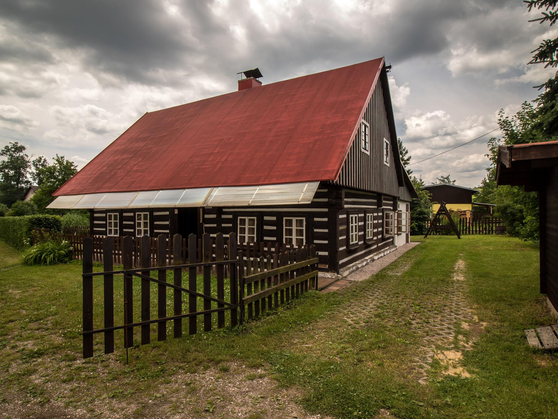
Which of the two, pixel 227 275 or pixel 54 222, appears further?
pixel 54 222

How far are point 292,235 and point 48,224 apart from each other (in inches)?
600

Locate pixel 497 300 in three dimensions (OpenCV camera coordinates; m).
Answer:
(5.14, 2.14, 7.74)

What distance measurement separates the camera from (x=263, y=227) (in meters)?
11.9

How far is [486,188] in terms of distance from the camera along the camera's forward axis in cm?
5784

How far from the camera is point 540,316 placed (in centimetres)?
641

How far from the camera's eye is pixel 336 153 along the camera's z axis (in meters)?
10.5

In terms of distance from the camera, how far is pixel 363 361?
4668 mm

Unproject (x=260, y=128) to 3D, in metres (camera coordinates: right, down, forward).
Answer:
(-0.81, -3.49, 14.17)

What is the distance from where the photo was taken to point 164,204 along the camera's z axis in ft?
40.1

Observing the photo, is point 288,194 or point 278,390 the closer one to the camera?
point 278,390

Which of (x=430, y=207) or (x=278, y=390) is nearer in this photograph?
(x=278, y=390)

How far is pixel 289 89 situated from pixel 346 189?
691 cm

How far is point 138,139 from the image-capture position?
63.2 ft

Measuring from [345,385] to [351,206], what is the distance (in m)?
8.95

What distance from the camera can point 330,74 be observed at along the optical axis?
604 inches

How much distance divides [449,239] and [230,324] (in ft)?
70.5

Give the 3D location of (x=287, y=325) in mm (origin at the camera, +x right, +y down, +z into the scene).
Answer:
(149, 2149, 6090)

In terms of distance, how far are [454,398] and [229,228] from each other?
9.86 m

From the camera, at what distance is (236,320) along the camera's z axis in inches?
231

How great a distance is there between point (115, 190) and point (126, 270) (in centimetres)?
1185

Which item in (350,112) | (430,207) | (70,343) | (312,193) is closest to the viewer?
(70,343)

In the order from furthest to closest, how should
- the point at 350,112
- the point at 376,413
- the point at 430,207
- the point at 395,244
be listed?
the point at 430,207, the point at 395,244, the point at 350,112, the point at 376,413
